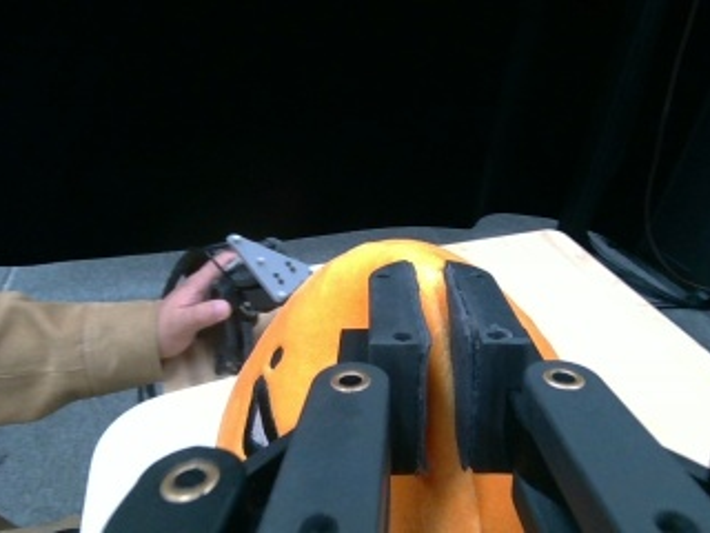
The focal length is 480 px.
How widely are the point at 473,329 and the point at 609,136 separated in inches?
68.23

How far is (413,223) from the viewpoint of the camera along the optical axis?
1.576 metres

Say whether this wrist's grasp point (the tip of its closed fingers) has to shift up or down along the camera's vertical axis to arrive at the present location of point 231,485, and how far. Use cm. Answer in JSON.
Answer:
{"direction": "down", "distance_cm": 1.8}

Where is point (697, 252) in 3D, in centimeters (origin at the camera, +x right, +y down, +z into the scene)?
(113.7, -4.8, 152.0)

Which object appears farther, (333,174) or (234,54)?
(333,174)

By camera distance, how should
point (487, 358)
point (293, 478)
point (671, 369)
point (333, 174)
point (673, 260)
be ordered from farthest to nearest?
point (673, 260), point (333, 174), point (671, 369), point (487, 358), point (293, 478)

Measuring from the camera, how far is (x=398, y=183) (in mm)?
1471

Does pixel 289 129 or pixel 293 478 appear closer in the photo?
pixel 293 478

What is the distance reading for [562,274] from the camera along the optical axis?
66.4cm

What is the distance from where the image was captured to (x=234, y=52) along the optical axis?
3.681ft

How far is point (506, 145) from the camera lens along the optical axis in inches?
60.02

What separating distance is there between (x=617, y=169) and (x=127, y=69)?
153.5cm

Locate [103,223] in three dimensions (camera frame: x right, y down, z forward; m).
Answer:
(-0.634, -0.110, 1.257)

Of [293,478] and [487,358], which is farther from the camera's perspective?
[487,358]

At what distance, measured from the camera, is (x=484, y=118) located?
1.439m

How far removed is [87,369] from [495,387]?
454 mm

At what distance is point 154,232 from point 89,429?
0.501 metres

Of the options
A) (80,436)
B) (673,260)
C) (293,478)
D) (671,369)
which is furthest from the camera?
(673,260)

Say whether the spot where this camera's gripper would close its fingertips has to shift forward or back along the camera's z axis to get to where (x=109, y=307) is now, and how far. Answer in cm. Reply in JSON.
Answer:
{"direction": "forward", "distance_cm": 35.6}

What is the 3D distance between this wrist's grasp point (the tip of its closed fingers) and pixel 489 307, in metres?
0.028

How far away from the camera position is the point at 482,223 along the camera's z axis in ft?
5.666

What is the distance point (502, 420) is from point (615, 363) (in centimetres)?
53.4

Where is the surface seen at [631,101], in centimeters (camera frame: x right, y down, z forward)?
(88.3, -52.9, 147.8)

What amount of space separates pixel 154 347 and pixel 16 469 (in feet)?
2.869

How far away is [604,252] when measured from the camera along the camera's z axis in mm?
1757

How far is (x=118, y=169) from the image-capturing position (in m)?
1.192

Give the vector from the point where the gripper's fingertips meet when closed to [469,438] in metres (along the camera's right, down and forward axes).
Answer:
(0.003, 0.022, -0.033)
